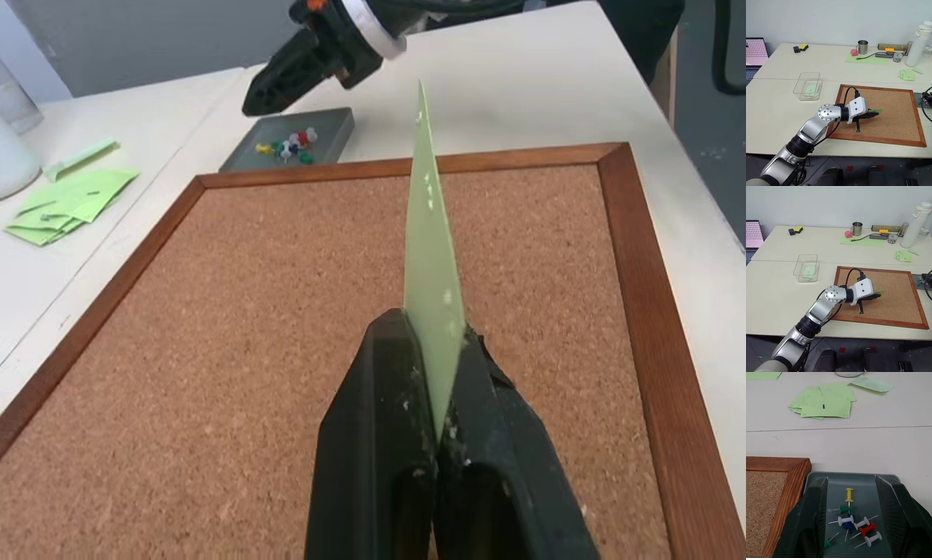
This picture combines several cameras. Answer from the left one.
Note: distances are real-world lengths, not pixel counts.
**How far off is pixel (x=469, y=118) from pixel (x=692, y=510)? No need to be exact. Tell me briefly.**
About 274 mm apart.

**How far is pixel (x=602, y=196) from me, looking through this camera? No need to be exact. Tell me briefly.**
That's 235 mm.

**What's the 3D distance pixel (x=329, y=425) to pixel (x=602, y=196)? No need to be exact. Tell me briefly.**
Best guess: 221 mm.

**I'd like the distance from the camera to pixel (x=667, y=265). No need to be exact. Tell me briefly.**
I'd estimate 198 mm.

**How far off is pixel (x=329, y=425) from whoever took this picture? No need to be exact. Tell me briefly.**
Roughly 65 mm.

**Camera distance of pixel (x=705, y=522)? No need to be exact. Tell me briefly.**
128 mm.

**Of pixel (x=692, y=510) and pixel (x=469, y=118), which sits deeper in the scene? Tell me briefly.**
The more distant is pixel (x=469, y=118).

